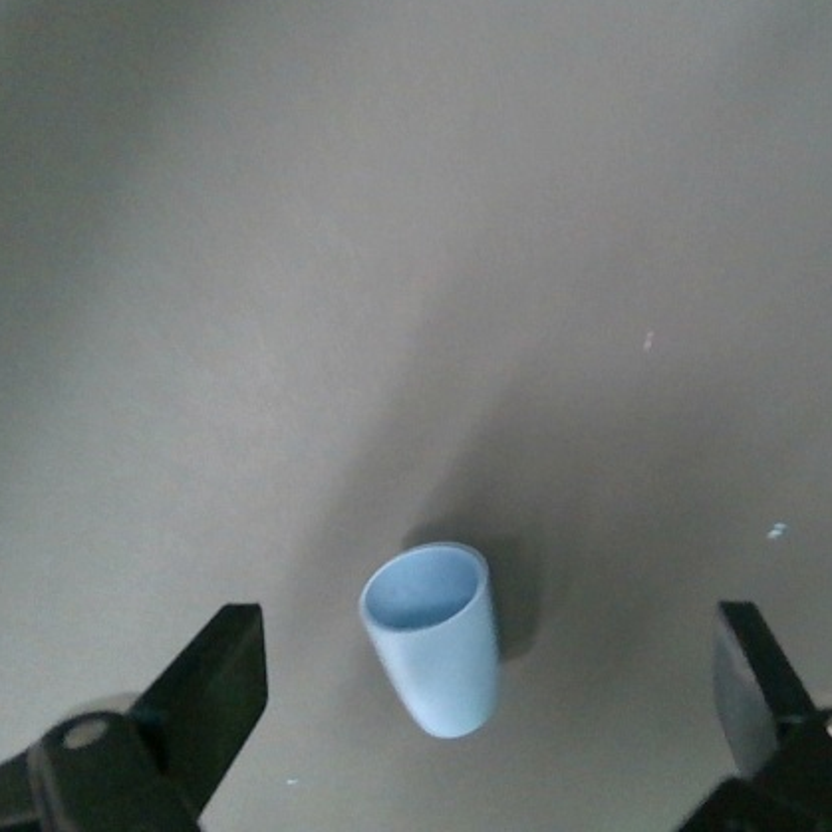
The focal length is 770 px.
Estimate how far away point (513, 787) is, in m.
0.566
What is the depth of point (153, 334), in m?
0.458
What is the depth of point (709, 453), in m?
0.474
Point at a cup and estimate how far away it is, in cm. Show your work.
Location: (425, 604)
Edges: (418, 547), (443, 738)
Span in the image = √((443 - 418)² + (738 - 547)²) = 193 px
Physical span ≈ 12.3 cm
Distance = focal length · physical span / span in the image = 770 · 12.3 / 193 = 49.1 cm
